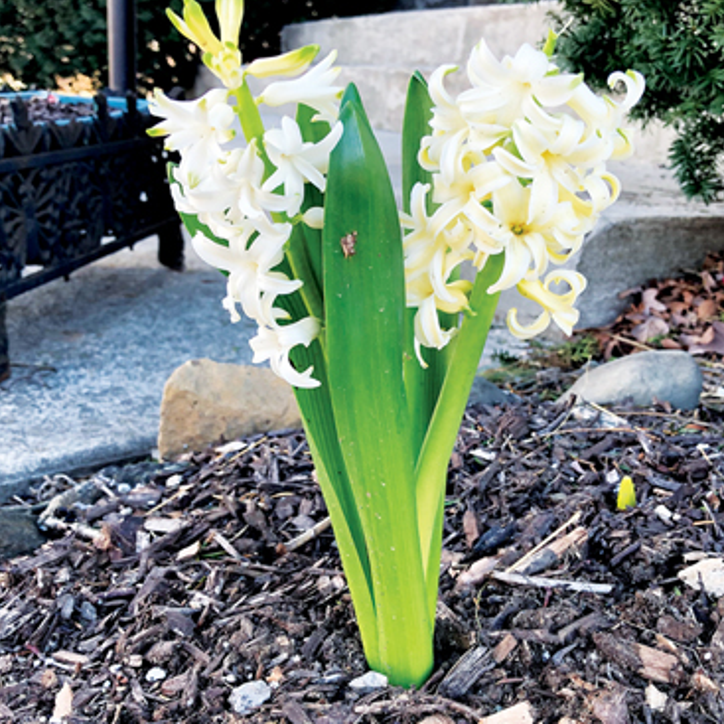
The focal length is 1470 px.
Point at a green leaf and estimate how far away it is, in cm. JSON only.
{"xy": [375, 387], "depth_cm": 61.9}
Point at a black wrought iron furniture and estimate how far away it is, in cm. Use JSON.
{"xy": [20, 216], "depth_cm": 113.8}
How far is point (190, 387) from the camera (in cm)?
90.4
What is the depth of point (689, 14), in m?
1.078
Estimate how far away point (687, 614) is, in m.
0.697
